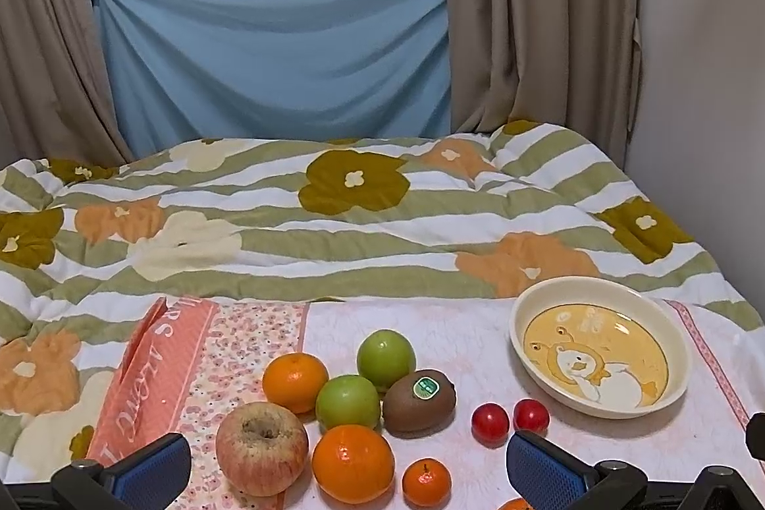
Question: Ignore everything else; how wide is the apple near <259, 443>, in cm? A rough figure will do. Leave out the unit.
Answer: 7

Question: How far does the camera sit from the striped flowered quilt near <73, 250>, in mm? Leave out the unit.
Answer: 982

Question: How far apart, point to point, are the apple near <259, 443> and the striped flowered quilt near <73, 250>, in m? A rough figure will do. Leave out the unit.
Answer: 0.89

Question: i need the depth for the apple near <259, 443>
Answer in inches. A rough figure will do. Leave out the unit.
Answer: 13

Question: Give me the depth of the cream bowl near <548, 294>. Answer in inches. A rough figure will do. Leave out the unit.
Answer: 20

